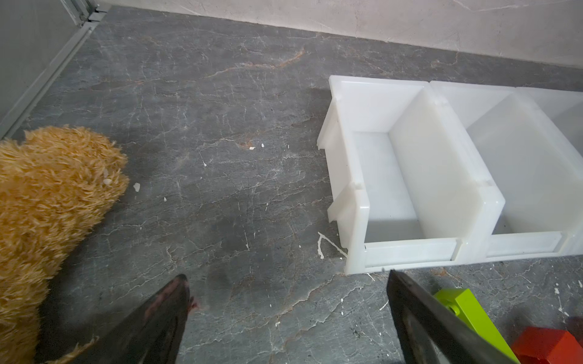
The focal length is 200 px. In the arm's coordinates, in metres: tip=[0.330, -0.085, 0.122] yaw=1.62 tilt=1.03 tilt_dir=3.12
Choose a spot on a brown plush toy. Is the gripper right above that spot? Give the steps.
Brown plush toy: pixel (63, 181)
Where the gripper would land: (276, 300)
Gap right in the picture ≈ -0.150 m
Gap up in the picture ≈ 0.061 m
Picture right, in the arm's axes = (cos(yaw), sin(yaw)) = (cos(1.62), sin(1.62)) = (-0.049, 0.999)
Picture up, in the arm's axes = (-sin(yaw), cos(yaw)) = (-0.999, -0.049)
Move = gap right × picture right + gap up × picture up = -0.150 × (-0.049, 0.999) + 0.061 × (-0.999, -0.049) = (-0.054, -0.153) m
Goal = tip + move = (0.330, -0.085) + (-0.054, -0.153) = (0.276, -0.238) m
Length of the move = √((-0.054)² + (-0.153)²) = 0.162 m
Lined up (within 0.02 m)? 0.162 ≥ 0.02, so no
